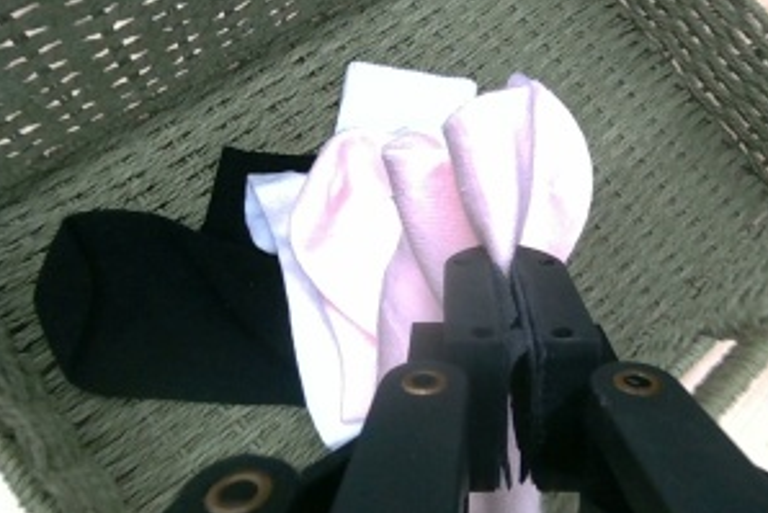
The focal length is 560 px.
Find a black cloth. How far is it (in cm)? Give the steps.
Position in the image: (163, 313)
Opposite edges: (43, 269), (280, 277)
Span in the image = √((280 - 43)² + (277 - 269)²) = 237 px
Physical span ≈ 9.5 cm
Distance = focal length × physical span / span in the image = 560 × 9.5 / 237 = 22.4 cm
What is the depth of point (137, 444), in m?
0.238
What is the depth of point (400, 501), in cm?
5.3
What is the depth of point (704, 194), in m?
0.329
